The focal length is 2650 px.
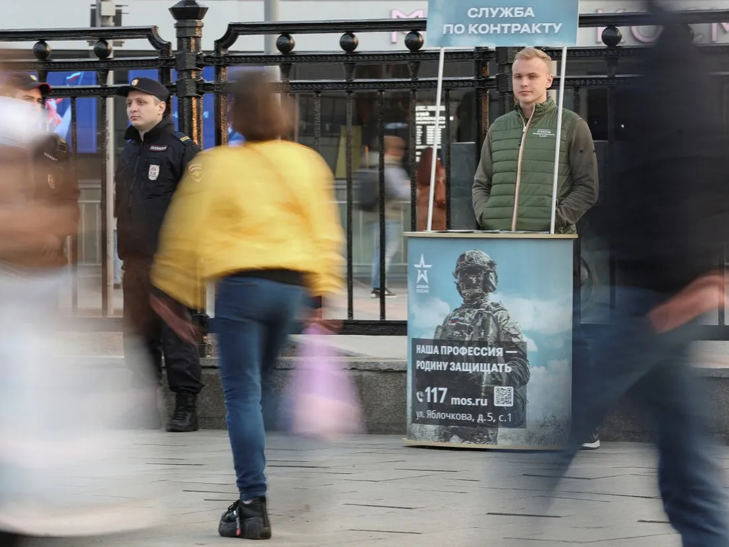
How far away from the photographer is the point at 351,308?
1490cm

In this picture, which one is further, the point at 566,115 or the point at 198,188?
the point at 566,115

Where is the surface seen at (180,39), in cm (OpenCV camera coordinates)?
(-103, -132, 1492)

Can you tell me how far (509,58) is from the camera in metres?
14.2

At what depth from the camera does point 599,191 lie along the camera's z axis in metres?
13.4

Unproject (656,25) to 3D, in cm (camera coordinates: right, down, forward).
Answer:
(79, -67, 719)

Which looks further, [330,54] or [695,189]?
[330,54]

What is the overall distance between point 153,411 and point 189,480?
318 cm

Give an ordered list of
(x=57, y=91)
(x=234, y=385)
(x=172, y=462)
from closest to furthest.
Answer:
(x=234, y=385) < (x=172, y=462) < (x=57, y=91)

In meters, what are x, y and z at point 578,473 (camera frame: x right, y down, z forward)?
(0.64, 0.60, 7.90)

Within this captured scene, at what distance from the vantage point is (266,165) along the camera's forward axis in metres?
9.45

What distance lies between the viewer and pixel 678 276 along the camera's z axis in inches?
285

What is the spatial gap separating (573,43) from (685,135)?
18.6 ft

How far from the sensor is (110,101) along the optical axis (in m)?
26.2

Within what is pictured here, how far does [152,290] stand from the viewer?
47.6ft

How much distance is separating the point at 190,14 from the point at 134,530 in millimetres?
5665

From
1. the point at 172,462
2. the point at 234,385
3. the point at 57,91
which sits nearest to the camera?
the point at 234,385

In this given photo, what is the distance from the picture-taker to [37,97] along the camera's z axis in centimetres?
1261

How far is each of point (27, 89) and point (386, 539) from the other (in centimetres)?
318

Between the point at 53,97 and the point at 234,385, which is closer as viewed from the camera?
the point at 234,385

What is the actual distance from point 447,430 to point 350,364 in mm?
1500

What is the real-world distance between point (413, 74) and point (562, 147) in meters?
1.59

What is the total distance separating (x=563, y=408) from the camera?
12.8m
